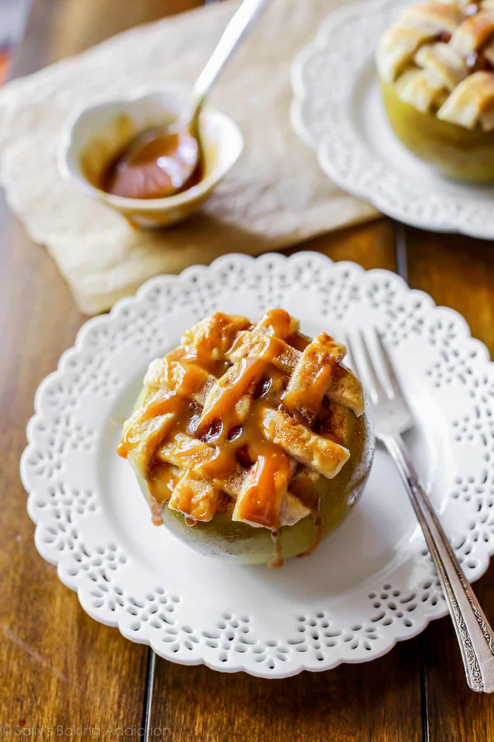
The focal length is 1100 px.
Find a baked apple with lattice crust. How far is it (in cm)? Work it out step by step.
Location: (251, 438)
Edges: (238, 316), (264, 561)
Apparent size = √((264 - 238)² + (561 - 316)²) = 246 px
Physical size ≈ 8.1 cm
Distance from the camera = focal length · physical size / apparent size = 1100 · 8.1 / 246 = 36.2 cm
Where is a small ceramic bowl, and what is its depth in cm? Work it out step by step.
Location: (121, 130)
Edges: (59, 146), (237, 158)
Apparent size = √((237 - 59)² + (158 - 146)²) = 178 px
Physical size ≈ 8.0 cm
Distance from the camera = focal length · physical size / apparent size = 1100 · 8.0 / 178 = 49.4 cm
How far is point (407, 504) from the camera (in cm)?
39.2
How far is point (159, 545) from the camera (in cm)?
38.9
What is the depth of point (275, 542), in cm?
35.9
